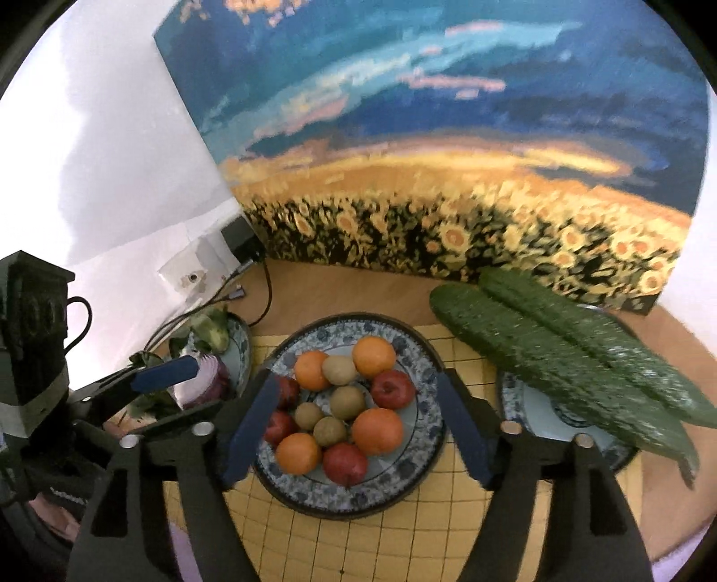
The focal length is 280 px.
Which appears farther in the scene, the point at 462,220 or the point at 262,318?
the point at 262,318

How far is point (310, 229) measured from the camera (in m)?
0.31

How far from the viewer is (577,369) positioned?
12.6 cm

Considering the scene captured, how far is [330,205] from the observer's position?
26.9 cm

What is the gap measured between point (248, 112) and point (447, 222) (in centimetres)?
22.0

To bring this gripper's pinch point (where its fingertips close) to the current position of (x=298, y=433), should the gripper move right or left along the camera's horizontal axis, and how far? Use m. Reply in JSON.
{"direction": "left", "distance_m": 0.047}

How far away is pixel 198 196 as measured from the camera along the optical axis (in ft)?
1.02

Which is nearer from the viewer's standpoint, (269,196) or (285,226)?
(269,196)

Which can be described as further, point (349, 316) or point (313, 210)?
point (313, 210)

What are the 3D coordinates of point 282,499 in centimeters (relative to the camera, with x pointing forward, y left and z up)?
(16.1, 5.7, -15.0)

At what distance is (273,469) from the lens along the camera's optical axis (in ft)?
0.61

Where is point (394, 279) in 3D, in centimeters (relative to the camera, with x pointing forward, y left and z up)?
(30.1, -3.9, 2.3)

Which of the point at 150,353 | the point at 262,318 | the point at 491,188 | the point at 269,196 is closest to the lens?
the point at 491,188

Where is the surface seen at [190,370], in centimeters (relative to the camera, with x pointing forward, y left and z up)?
(18.2, 13.2, -5.6)

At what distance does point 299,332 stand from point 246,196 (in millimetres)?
196

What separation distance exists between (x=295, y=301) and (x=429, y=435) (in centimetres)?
22.3

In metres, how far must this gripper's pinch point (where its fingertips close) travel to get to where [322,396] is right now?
0.11

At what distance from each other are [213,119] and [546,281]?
15.12 inches

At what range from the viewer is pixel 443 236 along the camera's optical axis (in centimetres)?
23.5

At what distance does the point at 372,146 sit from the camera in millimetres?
196

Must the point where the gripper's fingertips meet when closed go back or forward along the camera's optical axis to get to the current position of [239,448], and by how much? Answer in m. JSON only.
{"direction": "back", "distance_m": 0.062}

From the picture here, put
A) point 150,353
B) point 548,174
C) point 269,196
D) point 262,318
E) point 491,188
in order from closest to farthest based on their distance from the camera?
point 548,174, point 491,188, point 150,353, point 269,196, point 262,318

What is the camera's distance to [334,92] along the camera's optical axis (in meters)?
0.17

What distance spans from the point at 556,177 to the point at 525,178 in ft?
0.08

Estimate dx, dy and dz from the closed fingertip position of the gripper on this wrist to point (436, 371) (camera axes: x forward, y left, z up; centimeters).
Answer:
(6.9, -5.7, -1.7)

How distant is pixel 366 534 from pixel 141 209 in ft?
1.44

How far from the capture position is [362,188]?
23.4 cm
